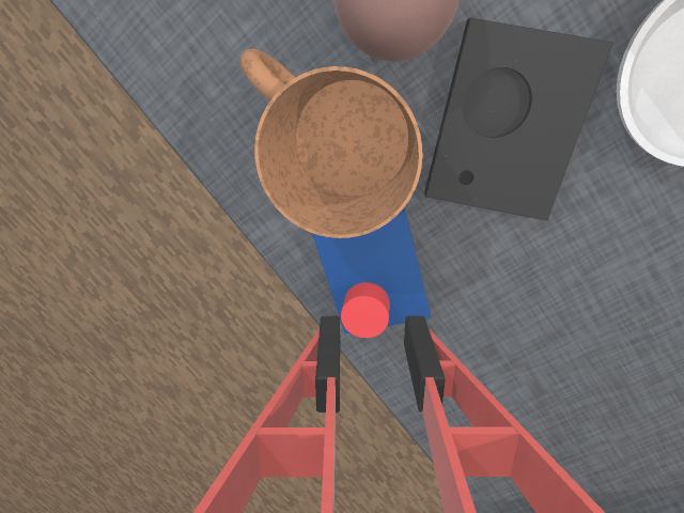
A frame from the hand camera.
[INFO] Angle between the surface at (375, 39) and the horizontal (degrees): 50
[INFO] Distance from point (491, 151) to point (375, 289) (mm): 100
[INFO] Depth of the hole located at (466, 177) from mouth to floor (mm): 6
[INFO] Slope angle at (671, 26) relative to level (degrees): 0
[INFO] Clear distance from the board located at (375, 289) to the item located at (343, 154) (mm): 10
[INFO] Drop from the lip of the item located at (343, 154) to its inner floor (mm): 59
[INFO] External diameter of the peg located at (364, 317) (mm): 28
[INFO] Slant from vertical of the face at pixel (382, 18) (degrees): 61
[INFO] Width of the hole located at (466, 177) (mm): 8
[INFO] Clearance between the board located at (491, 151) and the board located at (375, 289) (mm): 14
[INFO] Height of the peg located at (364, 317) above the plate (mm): 18
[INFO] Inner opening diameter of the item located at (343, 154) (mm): 72
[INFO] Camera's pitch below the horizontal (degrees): 67
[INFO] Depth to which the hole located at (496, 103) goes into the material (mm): 5
